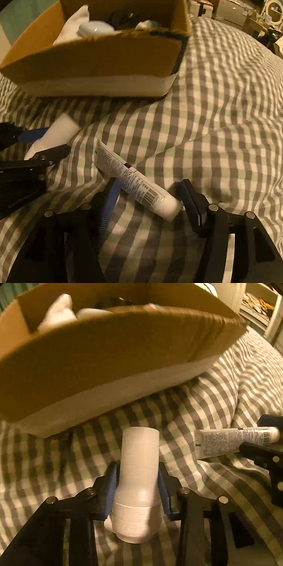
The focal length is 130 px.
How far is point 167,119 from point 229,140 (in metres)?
0.075

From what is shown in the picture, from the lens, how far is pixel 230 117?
0.494 feet

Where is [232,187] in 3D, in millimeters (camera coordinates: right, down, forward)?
(79, 40, 93)

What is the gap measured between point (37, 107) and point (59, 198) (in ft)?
0.525

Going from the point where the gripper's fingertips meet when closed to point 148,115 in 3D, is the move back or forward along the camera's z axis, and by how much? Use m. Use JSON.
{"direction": "forward", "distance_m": 0.023}

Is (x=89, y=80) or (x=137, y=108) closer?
(x=89, y=80)

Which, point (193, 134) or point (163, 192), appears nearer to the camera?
point (163, 192)

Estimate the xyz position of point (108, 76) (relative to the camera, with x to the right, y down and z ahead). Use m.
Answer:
(-0.031, -0.061, 0.114)

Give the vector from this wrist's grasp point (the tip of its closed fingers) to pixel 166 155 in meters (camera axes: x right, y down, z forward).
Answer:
(0.016, -0.027, 0.004)

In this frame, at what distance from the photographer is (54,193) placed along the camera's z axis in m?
0.114

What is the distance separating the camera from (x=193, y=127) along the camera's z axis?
14.2 centimetres

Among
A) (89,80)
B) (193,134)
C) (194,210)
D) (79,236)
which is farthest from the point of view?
(193,134)

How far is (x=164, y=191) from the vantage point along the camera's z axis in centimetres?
9.9

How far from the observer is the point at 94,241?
57mm

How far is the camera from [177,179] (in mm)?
115

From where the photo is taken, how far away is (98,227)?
2.53 inches

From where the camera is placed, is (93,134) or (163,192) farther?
(93,134)

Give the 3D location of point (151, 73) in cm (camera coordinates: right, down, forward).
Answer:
(0.8, -6.0, 10.7)

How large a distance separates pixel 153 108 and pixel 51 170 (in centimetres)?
15.2

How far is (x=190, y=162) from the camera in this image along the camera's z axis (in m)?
0.120

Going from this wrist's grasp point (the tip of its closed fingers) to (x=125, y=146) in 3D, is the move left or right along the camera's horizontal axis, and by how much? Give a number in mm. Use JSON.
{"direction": "left", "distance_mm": 27}

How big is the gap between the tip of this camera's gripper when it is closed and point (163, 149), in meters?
0.036

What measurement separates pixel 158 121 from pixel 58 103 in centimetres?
15.4

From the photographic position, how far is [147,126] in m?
0.145

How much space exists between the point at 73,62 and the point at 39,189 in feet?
0.440

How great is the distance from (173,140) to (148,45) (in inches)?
3.72

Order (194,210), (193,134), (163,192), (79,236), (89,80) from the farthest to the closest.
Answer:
1. (193,134)
2. (89,80)
3. (163,192)
4. (194,210)
5. (79,236)
